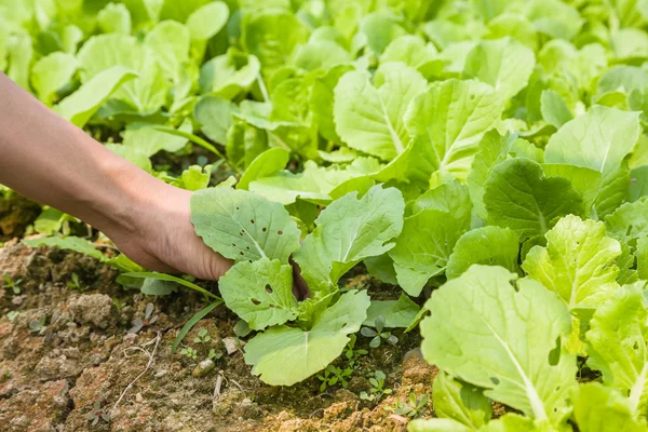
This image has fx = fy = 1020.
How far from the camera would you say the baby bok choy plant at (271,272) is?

The depth is 91.3 cm.

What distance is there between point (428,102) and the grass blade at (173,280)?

Around 31.3 cm, point to point.

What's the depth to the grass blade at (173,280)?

Around 95.8 cm.

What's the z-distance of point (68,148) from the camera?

93.0 cm from the camera.

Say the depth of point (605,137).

97.1 cm from the camera.

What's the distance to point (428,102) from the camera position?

Close to 103.3 cm.

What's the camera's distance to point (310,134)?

It's about 115.8 cm away.

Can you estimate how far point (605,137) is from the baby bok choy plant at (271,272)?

34.4 cm

